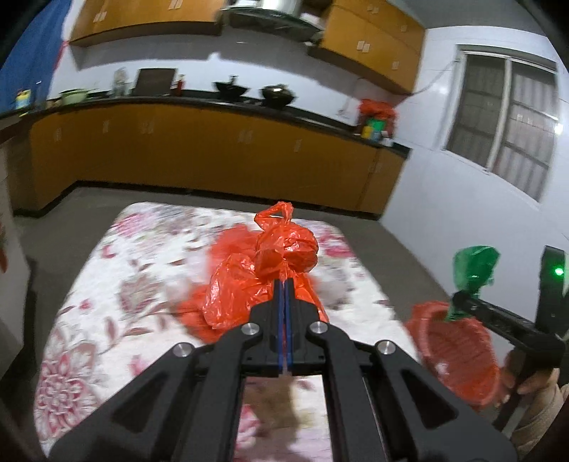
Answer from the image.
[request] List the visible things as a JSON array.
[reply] ["red plastic bag", "green plastic bag", "black gripper", "floral tabletop", "red basket", "wooden cabinets", "dark countertop", "pans", "range hood", "window", "blue curtain", "hand"]
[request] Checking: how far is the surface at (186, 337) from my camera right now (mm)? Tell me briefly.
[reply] That's 231 millimeters.
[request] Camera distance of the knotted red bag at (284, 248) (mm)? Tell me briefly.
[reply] The knotted red bag at (284, 248) sits about 129 millimeters away.
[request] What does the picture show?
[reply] A black gripper holds a crumpled red plastic bag over a flower-patterned table in a kitchen, while another gripper on the right holds a green bag above a red basket.
